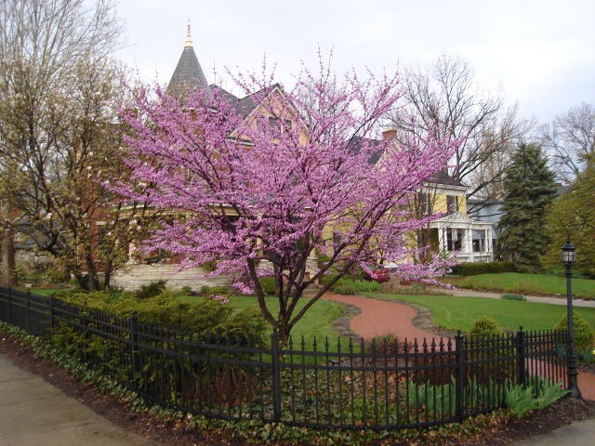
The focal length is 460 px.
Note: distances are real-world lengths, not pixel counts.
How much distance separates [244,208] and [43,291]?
1530 centimetres

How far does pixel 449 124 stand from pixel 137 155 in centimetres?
2054

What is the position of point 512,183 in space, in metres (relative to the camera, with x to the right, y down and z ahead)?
(15.63, -2.87, 33.31)

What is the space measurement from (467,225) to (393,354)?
100ft

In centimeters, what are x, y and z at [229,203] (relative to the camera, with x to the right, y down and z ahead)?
(-97, -28, 654)

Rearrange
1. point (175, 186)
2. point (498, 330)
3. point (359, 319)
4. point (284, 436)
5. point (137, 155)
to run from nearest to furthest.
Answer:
point (284, 436) → point (175, 186) → point (498, 330) → point (137, 155) → point (359, 319)

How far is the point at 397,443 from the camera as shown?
482 centimetres

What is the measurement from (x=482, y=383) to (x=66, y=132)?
1083cm

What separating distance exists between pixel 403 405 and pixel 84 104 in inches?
398

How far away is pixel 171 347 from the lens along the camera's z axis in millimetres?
5480

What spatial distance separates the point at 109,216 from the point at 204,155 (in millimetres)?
6490

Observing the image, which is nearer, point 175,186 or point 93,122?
point 175,186

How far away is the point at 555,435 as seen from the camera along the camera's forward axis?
545cm

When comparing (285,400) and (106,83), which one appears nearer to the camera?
(285,400)

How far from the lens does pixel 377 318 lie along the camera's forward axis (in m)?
13.6

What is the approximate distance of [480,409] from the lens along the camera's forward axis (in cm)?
552

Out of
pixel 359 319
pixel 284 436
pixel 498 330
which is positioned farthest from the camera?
pixel 359 319

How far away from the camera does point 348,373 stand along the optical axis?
24.1 ft

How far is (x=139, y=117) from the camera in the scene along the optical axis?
10992 millimetres

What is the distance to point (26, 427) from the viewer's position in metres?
5.32

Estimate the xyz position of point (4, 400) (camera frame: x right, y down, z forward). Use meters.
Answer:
(-4.04, 2.44, 6.32)

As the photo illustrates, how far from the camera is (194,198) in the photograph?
650cm

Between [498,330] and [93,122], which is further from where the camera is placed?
[93,122]
